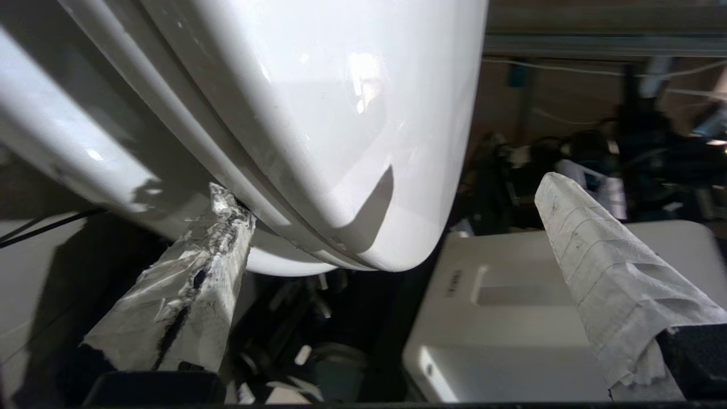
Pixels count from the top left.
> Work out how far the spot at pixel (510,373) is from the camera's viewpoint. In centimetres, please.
Approximately 32.9 centimetres.
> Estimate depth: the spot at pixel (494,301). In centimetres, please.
I'd estimate 36.2 centimetres.
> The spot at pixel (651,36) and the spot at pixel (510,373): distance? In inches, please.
39.6 inches or so.
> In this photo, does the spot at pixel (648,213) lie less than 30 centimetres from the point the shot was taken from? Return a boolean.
False
